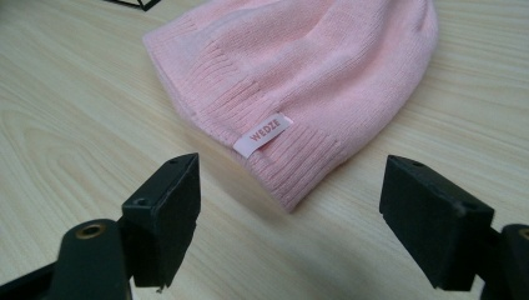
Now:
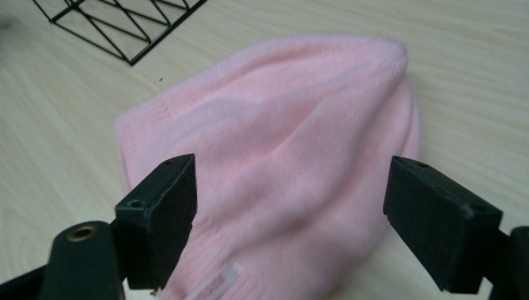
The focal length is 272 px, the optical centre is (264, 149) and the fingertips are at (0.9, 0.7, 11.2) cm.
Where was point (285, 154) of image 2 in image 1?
[318, 34]
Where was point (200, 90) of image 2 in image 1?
[225, 6]
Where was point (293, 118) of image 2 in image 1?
[322, 5]
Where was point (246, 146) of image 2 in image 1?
[280, 32]
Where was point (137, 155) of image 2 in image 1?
[171, 56]
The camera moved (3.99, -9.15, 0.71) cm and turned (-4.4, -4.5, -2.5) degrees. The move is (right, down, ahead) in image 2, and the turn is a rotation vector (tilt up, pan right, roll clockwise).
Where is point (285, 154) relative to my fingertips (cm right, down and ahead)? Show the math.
Same point in image 1: (318, 34)
Lens distortion: small
Corrected for the turn = (318, 34) rotated by (4.4, 4.5, 2.5) degrees = (349, 9)
Shift in y = 9 - 154 = -145 px
Pixels from centre = 9 - 149 = -140 px
Depth = (focal length · move down - pixels from centre · move ahead) / shift = (272 · (-9.15) - (-140) · 0.71) / (-145) = (-2488.8 - (-99.4)) / (-145) = -2389.4 / (-145) = 16.5 cm
Right of the camera = (x - centre x) · depth / focal length = (285 - 264) · 16.5 / 272 = 1.3 cm
Down from the camera = (y - centre y) · depth / focal length = (154 - 149) · 16.5 / 272 = 0.3 cm
Offset = (right, down, depth) - fingertips = (1.3, 0.3, 16.5) - (0.9, 0.7, 11.2) = (0.4, -0.4, 5.3) cm
Would the fingertips close on that exact spot? no
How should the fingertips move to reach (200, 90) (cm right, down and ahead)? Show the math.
Same point in image 1: (225, 6)
Lens distortion: small
Corrected for the turn = (225, 6) rotated by (4.4, 4.5, 2.5) degrees = (252, -22)
Shift in y = -22 - 90 = -112 px
Pixels from centre = -22 - 149 = -171 px
Depth = (focal length · move down - pixels from centre · move ahead) / shift = (272 · (-9.15) - (-171) · 0.71) / (-112) = (-2488.8 - (-121.41)) / (-112) = -2367.39 / (-112) = 21.1 cm
Right of the camera = (x - centre x) · depth / focal length = (200 - 264) · 21.1 / 272 = -5.0 cm
Down from the camera = (y - centre y) · depth / focal length = (90 - 149) · 21.1 / 272 = -4.6 cm
Offset = (right, down, depth) - fingertips = (-5.0, -4.6, 21.1) - (0.9, 0.7, 11.2) = (-5.9, -5.3, 9.9) cm
Would the fingertips close on that exact spot? no
